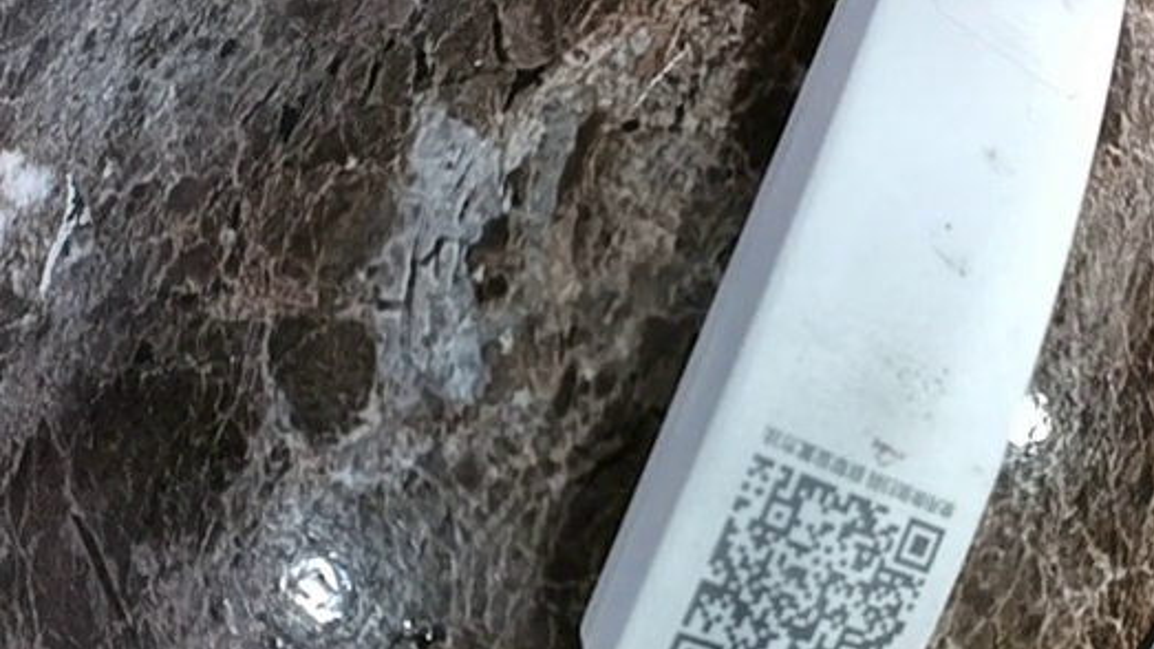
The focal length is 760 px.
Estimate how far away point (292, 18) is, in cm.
9.2
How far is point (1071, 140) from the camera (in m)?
0.084
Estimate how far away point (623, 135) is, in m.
0.097
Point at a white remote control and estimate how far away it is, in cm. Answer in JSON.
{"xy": [810, 499], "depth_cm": 7.9}
